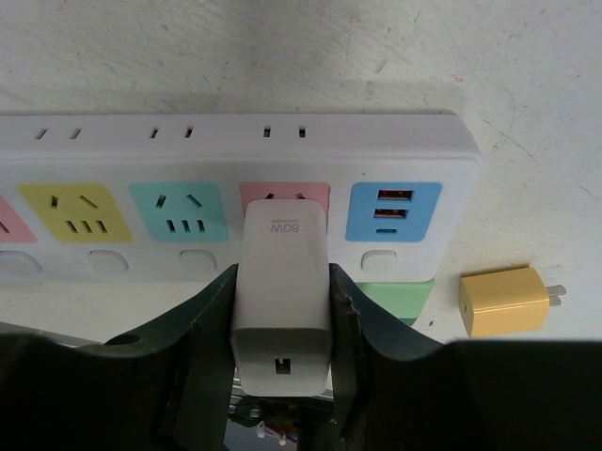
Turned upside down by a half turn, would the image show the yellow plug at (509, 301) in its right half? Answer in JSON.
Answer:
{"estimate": "no"}
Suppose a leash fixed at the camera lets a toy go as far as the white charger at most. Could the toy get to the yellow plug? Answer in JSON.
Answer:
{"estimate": "no"}
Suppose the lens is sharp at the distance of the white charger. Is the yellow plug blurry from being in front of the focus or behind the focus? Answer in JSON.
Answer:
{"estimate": "behind the focus"}
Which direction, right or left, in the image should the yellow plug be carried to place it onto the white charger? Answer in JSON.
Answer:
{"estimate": "left"}
